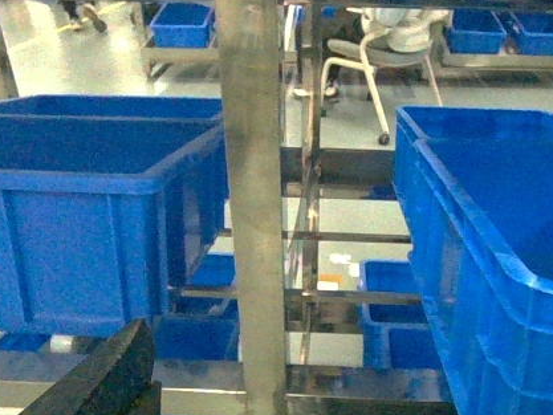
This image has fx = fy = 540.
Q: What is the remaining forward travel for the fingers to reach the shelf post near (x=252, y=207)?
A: 10.3in from the fingertips.
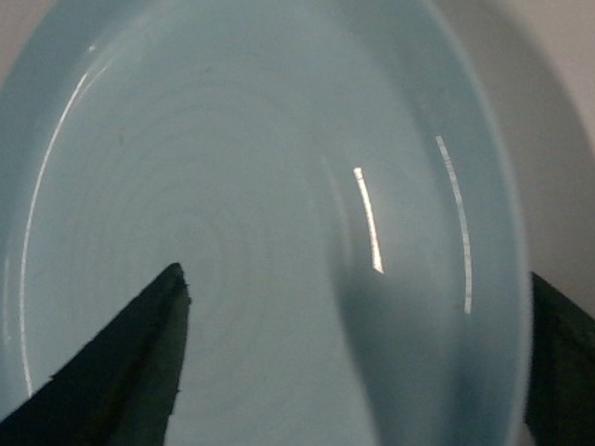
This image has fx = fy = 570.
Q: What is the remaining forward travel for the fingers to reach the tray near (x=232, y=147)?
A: 2.2in from the fingertips.
